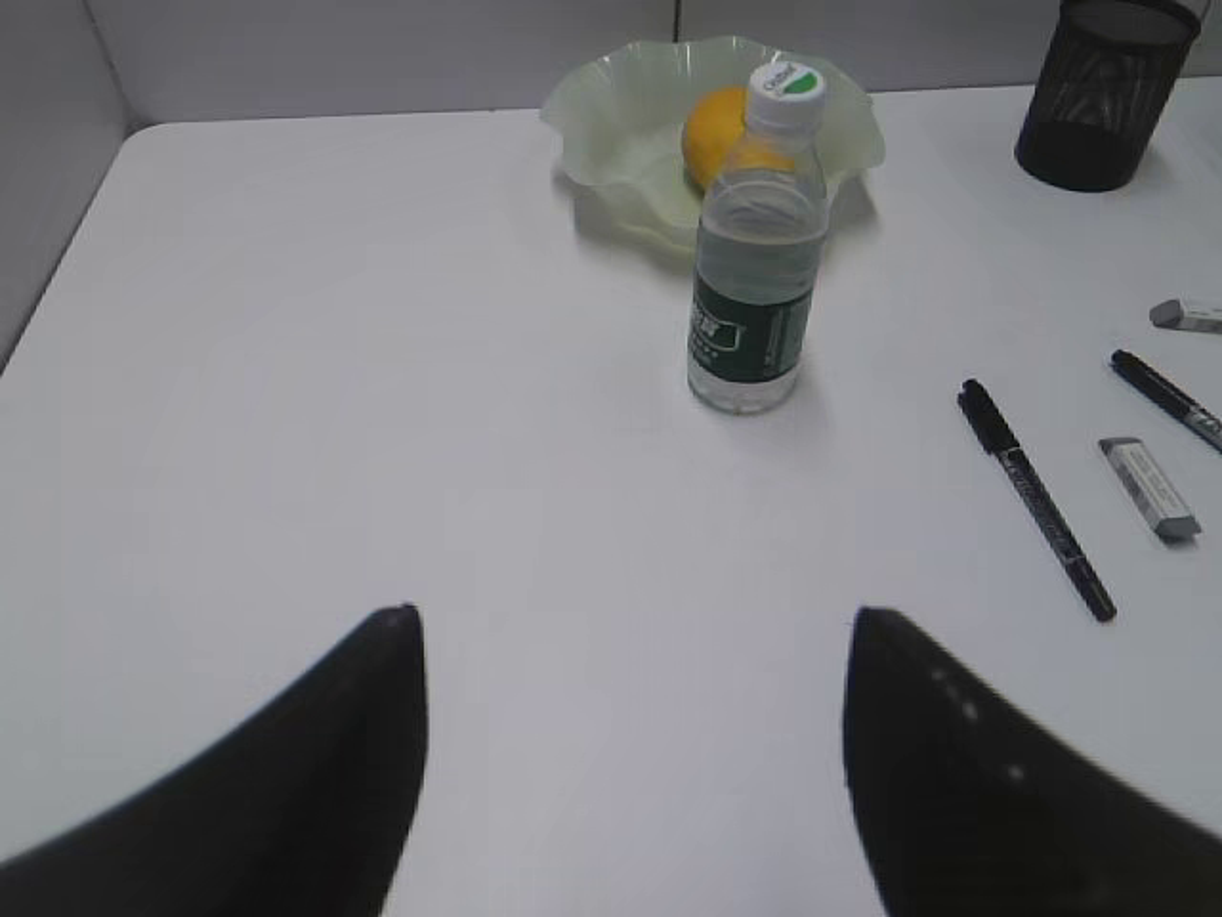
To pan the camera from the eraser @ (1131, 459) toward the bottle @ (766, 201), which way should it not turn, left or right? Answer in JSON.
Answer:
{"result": "right"}
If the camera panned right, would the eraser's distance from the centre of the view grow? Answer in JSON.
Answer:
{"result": "no"}
